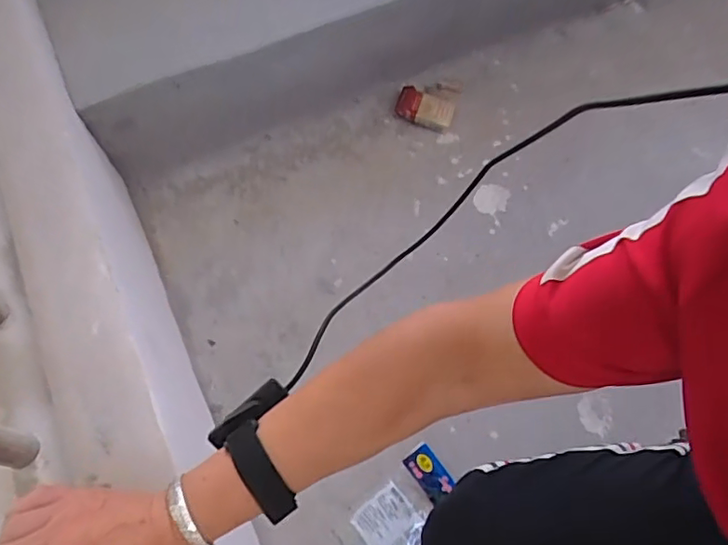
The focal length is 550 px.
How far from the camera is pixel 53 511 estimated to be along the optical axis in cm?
37.3

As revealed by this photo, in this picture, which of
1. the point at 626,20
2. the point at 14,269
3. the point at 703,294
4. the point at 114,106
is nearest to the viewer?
the point at 703,294

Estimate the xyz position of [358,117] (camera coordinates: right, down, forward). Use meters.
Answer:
(-0.009, -0.263, 0.936)

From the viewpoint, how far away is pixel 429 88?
0.958 m

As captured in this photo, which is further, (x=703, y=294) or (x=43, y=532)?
(x=43, y=532)

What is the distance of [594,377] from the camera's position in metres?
0.304

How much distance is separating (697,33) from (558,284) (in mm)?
1143

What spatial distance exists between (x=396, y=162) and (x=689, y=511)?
644mm

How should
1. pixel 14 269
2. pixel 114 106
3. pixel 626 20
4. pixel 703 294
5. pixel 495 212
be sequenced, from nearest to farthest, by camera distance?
pixel 703 294 < pixel 14 269 < pixel 114 106 < pixel 495 212 < pixel 626 20

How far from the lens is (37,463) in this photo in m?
0.414

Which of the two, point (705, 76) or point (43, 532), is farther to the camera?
point (705, 76)

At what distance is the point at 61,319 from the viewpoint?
523mm

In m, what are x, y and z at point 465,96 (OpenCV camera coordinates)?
(0.178, -0.310, 0.968)

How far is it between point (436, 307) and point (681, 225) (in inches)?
6.26

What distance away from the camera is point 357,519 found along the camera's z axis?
0.654 meters

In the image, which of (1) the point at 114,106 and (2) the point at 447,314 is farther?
(1) the point at 114,106

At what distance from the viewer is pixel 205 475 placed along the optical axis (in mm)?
382

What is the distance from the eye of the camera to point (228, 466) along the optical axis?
38.2 centimetres

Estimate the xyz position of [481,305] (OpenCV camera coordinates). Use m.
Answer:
(0.076, 0.021, 0.358)

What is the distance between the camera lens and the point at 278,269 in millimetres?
836

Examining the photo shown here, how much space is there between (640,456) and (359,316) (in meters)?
0.421

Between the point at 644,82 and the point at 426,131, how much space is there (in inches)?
21.52

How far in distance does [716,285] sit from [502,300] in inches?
5.34
